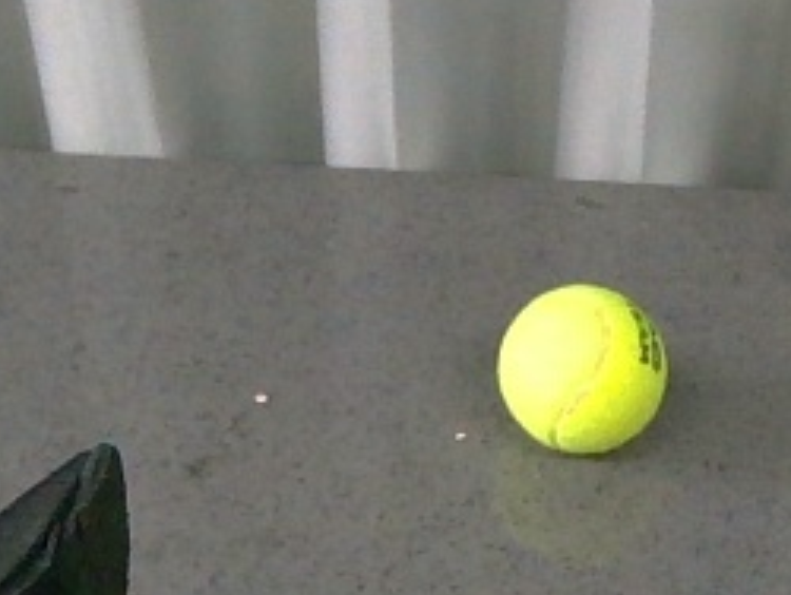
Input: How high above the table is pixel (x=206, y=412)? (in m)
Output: Its height is 0.000 m.
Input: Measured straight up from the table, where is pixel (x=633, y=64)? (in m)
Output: It's 0.076 m up.
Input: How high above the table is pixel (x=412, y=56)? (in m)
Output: It's 0.071 m up.
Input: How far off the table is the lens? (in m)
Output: The camera is at 0.336 m.
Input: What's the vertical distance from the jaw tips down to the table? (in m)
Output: The drop is 0.266 m.
